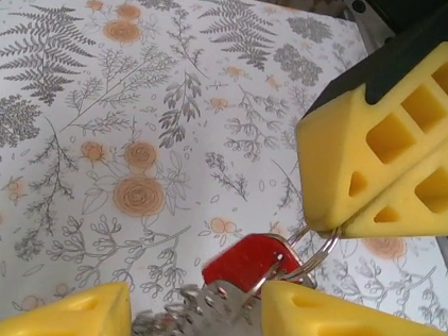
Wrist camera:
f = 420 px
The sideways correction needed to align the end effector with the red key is 1.6 centimetres right.
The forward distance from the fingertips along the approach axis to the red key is 3.8 centimetres.
